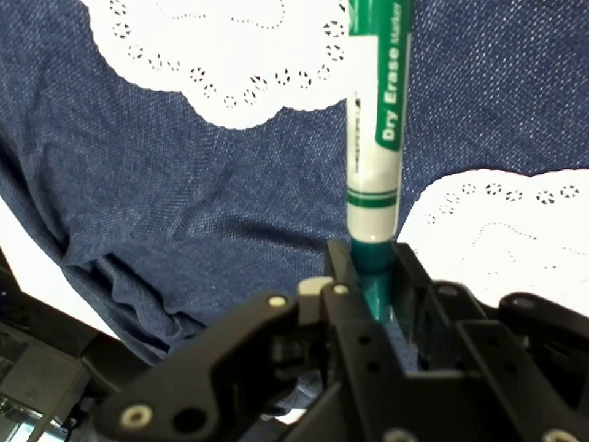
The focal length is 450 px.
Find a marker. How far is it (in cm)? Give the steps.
Position in the image: (373, 141)
Edges: (346, 160), (401, 162)
Size in the image = √((401 − 346)² + (162 − 160)²) = 55 px
Actual size ≈ 1.8 cm
Distance = focal length × actual size / size in the image = 450 × 1.8 / 55 = 14.7 cm
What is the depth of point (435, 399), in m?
0.09
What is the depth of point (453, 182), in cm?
34.0
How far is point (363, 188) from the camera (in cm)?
14.7
